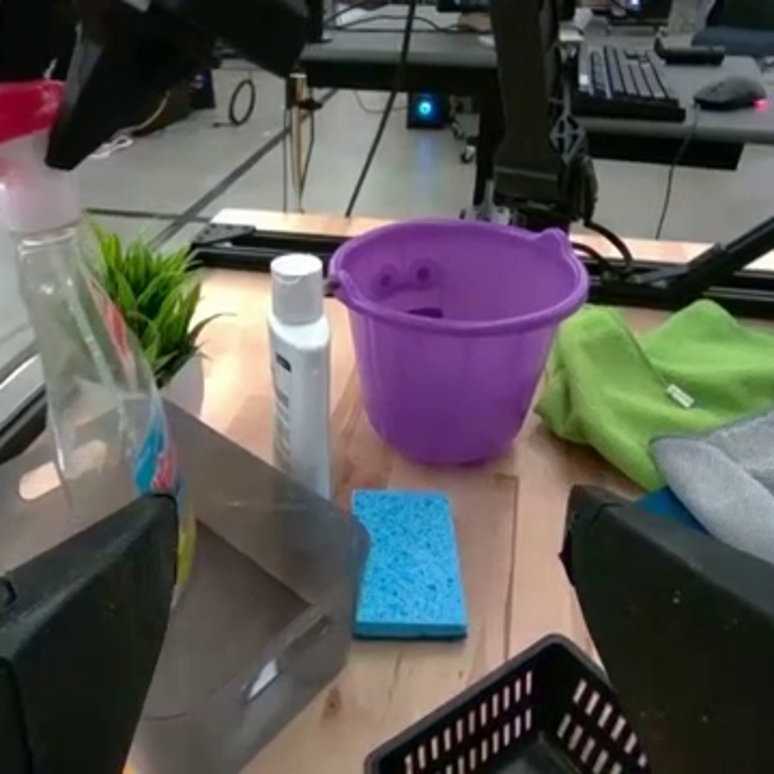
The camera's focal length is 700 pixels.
- What is the current distance between the fingertips and the white-capped bottle @ (299,332) in centimeters?
- 25.3 cm
- Estimate how much forward motion is left before the fingertips draw level with the small green potted plant. Answer in centimeters.
- 34.3 cm
- To get my fingers lined up with the small green potted plant, which way and how far do I move sideways in centimeters?
- left by 11.5 cm
